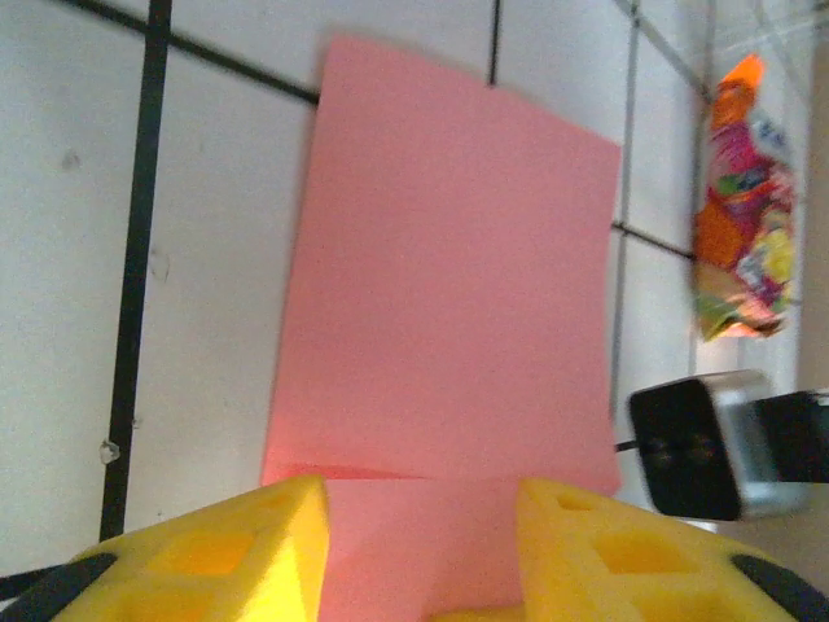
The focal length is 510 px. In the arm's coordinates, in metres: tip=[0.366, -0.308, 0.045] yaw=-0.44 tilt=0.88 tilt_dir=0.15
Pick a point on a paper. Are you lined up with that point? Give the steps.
Paper: at (421, 547)
Where the gripper would land if lowered vertically: (302, 455)
Error right in the image ≈ 0.039 m
Error up in the image ≈ -0.035 m
Image right, in the arm's axes = (cos(yaw), sin(yaw)) = (cos(-0.44), sin(-0.44)) = (0.905, -0.426)
Image up, in the arm's axes = (-sin(yaw), cos(yaw)) = (0.426, 0.905)
Move = error right × image right + error up × image up = 0.039 × (0.905, -0.426) + (-0.035) × (0.426, 0.905) = (0.020, -0.048) m
Target = tip + move = (0.366, -0.308) + (0.020, -0.048) = (0.386, -0.356) m
Length of the move = √(0.020² + (-0.048)²) = 0.052 m
Lined up (within 0.02 m)? 0.052 ≥ 0.02, so no
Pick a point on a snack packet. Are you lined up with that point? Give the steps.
Snack packet: at (744, 245)
Where the gripper would land if lowered vertically: (302, 455)
Error right in the image ≈ 0.260 m
Error up in the image ≈ 0.067 m
Image right, in the arm's axes = (cos(yaw), sin(yaw)) = (cos(-0.44), sin(-0.44)) = (0.905, -0.426)
Image up, in the arm's axes = (-sin(yaw), cos(yaw)) = (0.426, 0.905)
Move = error right × image right + error up × image up = 0.260 × (0.905, -0.426) + 0.067 × (0.426, 0.905) = (0.264, -0.050) m
Target = tip + move = (0.366, -0.308) + (0.264, -0.050) = (0.630, -0.358) m
Length of the move = √(0.264² + (-0.050)²) = 0.269 m
Lined up (within 0.02 m)? 0.269 ≥ 0.02, so no
